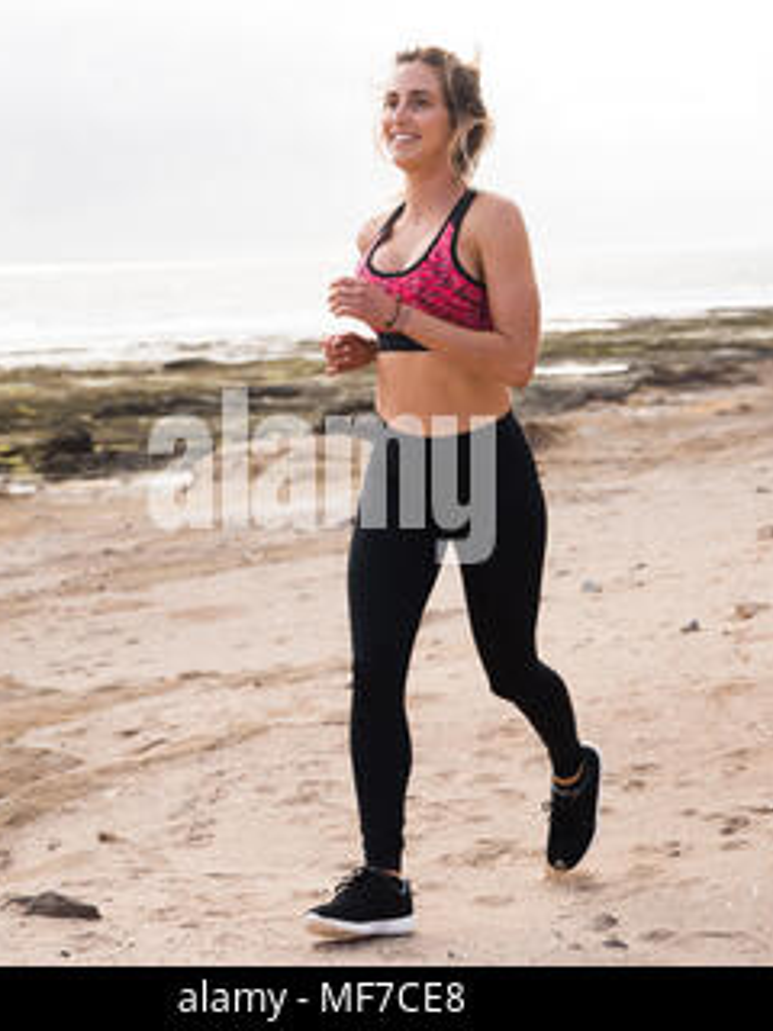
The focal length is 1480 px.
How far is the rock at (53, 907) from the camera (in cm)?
409.4
